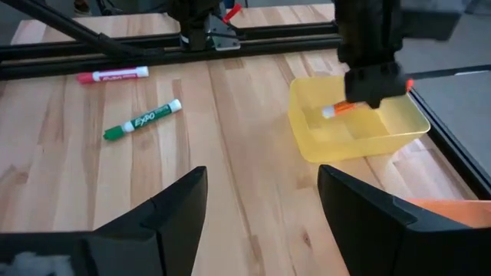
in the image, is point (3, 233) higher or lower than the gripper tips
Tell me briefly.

In the image, point (3, 233) appears lower than the gripper tips.

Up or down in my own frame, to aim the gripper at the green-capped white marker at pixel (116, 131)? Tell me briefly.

Move down.

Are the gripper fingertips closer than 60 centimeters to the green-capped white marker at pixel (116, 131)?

yes

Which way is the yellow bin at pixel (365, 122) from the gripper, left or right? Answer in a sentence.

Aligning the TCP with the yellow bin at pixel (365, 122) requires a shift to the right.

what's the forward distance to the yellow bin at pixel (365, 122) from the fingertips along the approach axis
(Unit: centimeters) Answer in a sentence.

Counting only the direction the gripper points, the yellow bin at pixel (365, 122) is ahead of the jaw tips by 32.4 centimeters.

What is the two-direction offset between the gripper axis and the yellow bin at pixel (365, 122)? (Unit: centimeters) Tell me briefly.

Shift 20.3 centimeters right and 7.6 centimeters down.

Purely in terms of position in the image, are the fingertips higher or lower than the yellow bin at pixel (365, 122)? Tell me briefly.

The fingertips are lower in the image.

